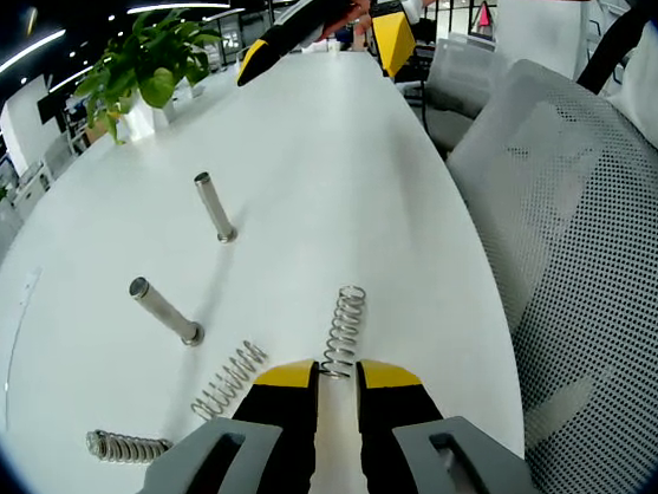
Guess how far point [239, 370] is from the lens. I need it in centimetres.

12.2 centimetres.

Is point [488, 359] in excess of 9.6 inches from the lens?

No.

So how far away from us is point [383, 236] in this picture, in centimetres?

18.2 centimetres.

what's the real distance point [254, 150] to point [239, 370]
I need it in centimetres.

25.7 centimetres.

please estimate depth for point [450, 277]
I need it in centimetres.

15.6 centimetres.

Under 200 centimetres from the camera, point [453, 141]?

Yes.

